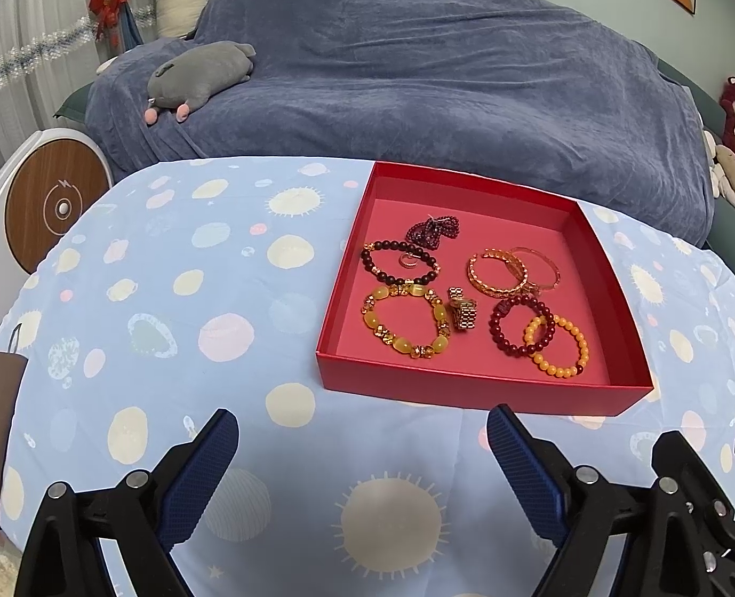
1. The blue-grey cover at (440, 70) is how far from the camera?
Approximately 90.9 cm.
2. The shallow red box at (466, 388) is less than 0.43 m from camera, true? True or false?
true
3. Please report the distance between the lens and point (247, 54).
It's about 92.6 cm away.
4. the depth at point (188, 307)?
That's 26.2 cm.
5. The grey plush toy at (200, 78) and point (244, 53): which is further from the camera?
Point (244, 53) is the more distant one.
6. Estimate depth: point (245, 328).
24.9 cm or so.
